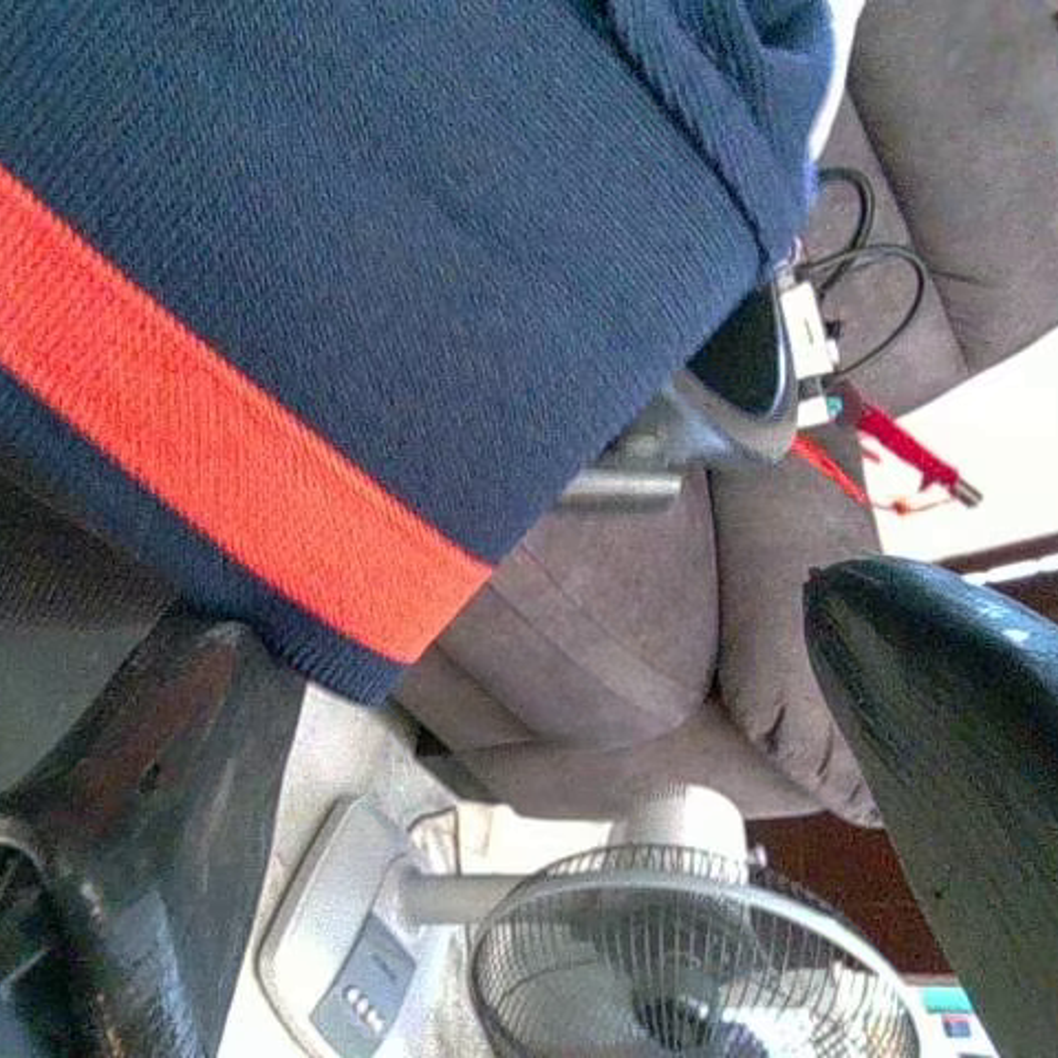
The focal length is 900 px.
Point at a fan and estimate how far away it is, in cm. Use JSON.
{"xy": [664, 970], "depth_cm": 67.4}
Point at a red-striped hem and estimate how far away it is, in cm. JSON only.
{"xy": [159, 422], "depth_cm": 8.0}
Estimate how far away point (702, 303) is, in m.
0.097
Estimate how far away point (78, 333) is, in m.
0.076
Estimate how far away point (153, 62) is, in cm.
7.1
